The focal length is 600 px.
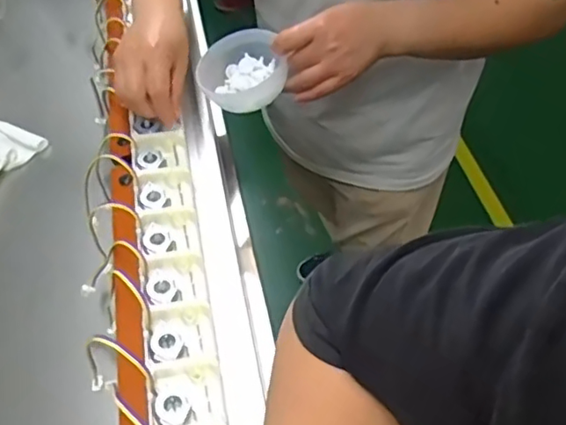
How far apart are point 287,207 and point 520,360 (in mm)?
1550

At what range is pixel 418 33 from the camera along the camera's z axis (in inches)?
23.57

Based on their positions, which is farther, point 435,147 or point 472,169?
point 472,169

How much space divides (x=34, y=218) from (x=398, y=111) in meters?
0.524

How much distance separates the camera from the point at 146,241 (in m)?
0.513

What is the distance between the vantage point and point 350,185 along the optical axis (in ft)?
3.015

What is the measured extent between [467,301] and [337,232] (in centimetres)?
87.6

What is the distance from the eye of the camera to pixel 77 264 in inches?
34.47

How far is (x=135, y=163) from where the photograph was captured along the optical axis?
57.4 cm

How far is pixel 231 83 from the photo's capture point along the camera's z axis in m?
0.636

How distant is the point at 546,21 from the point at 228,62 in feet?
1.119

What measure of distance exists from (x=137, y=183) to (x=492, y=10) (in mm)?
398

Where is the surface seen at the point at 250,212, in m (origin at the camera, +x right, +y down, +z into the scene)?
(-0.091, 0.001, 1.653)

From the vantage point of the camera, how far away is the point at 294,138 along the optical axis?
35.53 inches

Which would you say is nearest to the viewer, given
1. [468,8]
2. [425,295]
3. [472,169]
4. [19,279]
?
[425,295]

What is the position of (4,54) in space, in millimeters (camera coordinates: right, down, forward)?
(-469, -266, 1004)

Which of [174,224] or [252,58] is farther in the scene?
[252,58]

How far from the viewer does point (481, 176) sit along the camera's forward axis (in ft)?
5.684

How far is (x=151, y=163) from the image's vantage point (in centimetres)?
57.5

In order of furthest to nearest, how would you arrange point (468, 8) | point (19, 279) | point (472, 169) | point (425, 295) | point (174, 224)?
point (472, 169) > point (19, 279) > point (468, 8) > point (174, 224) > point (425, 295)

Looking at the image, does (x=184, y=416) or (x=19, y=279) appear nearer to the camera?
(x=184, y=416)

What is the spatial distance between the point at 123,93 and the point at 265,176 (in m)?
1.163

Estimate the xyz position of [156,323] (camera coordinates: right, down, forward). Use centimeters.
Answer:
(-9.9, 8.7, 46.6)
